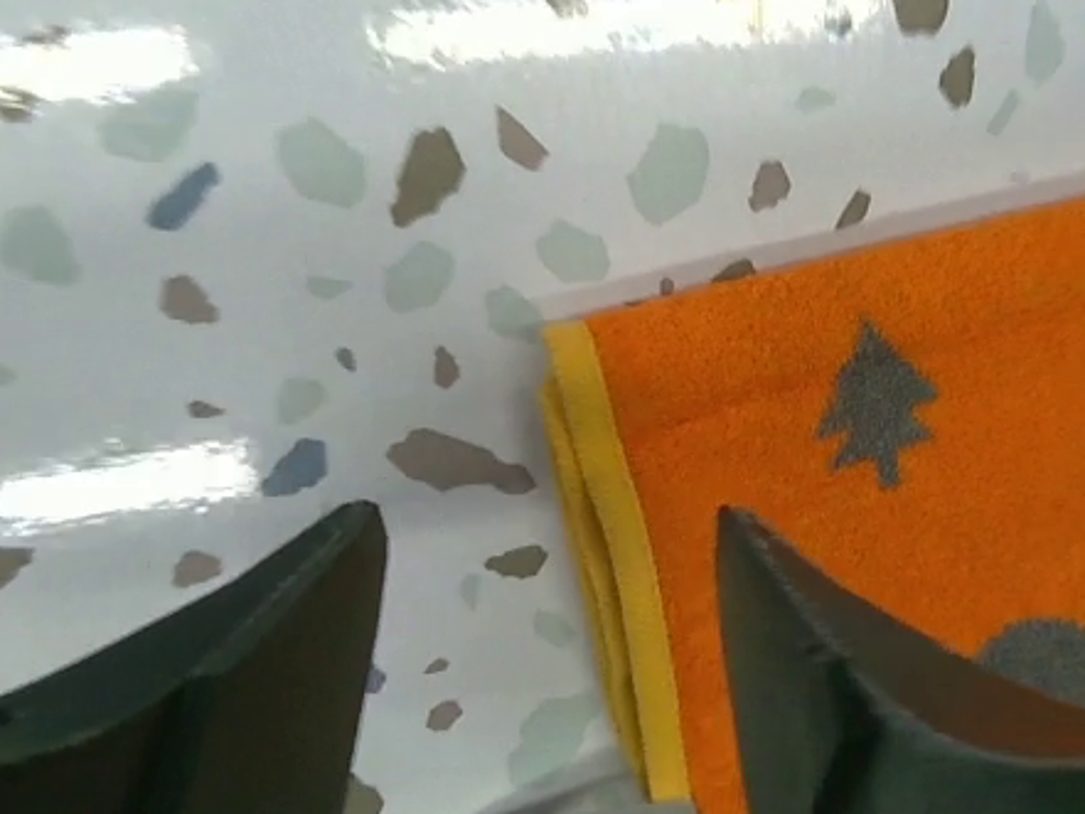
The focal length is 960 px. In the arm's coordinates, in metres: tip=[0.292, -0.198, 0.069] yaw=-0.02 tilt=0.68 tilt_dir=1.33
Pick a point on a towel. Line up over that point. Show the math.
Towel: pixel (1066, 431)
Where the gripper would land: (508, 432)
Offset right in the image ≈ 0.126 m
Offset up in the image ≈ -0.001 m
Image right, in the arm's axes = (cos(yaw), sin(yaw)) = (cos(-0.02), sin(-0.02)) = (1.000, -0.020)
Image up, in the arm's axes = (-sin(yaw), cos(yaw)) = (0.020, 1.000)
Move = offset right × image right + offset up × image up = 0.126 × (1.000, -0.020) + (-0.001) × (0.020, 1.000) = (0.126, -0.004) m
New position = tip + move = (0.292, -0.198) + (0.126, -0.004) = (0.418, -0.202) m
Distance to move = √(0.126² + (-0.004)²) = 0.126 m
Lined up before moving (within 0.02 m)? 0.126 ≥ 0.02, so no
